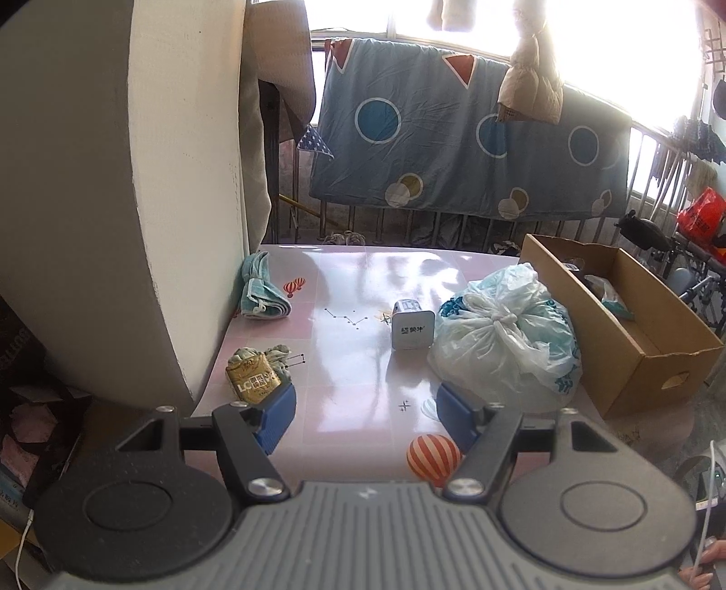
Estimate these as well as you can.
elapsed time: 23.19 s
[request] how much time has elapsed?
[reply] The elapsed time is 23.19 s.
[request] Depth of pixel (635, 440) from the viewer?
[reply] 13.0 inches.
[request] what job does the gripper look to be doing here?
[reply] tidying or sorting small items
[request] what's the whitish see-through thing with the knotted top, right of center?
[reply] a plastic bag
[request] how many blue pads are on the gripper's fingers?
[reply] two
[request] how far is pixel (95, 187) from the spot near (354, 363) in real life
[reply] 15.0 inches.
[request] From the camera's point of view, is pixel (435, 105) or the spot near (354, 363) farther away?
[reply] Pixel (435, 105).
